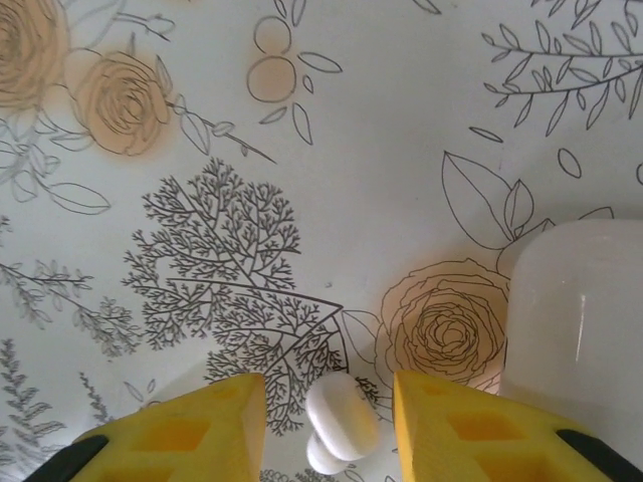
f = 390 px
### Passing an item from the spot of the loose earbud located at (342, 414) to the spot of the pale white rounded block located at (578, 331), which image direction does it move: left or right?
Right.

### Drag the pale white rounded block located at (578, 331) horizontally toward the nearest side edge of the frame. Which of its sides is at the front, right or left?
Right.

